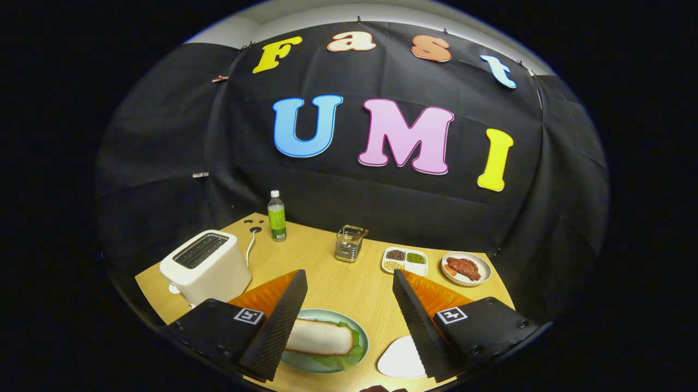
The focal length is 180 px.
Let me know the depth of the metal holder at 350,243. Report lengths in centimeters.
That's 53.6 cm.
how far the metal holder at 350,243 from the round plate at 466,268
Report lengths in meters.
About 0.420 m.
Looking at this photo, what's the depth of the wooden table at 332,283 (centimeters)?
Roughly 45.7 cm from the viewpoint.
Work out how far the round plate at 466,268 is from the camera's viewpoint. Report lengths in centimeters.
The camera is 49.1 cm from the round plate at 466,268.
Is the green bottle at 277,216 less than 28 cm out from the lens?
No
